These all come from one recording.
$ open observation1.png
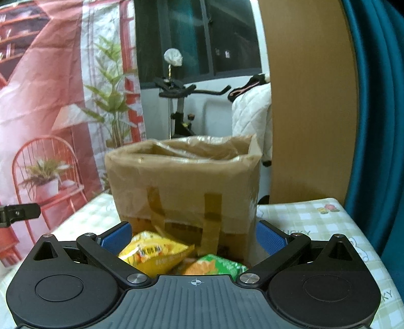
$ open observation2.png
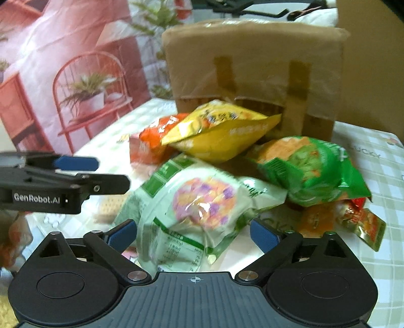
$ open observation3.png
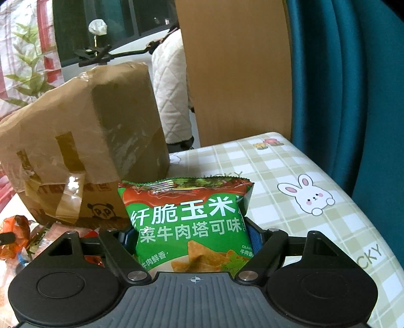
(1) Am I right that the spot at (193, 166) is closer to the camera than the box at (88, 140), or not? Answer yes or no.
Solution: no
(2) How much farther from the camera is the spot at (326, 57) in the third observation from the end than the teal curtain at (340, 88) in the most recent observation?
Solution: 6.0 in
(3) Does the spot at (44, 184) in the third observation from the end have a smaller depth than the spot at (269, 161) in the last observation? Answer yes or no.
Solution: no
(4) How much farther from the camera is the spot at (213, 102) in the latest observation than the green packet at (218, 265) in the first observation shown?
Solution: 12.8 in
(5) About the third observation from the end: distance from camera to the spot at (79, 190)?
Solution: about 38.1 in
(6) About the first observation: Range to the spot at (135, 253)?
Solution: about 9.8 in
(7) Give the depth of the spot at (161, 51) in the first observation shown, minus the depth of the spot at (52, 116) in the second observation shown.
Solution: 40.7 in
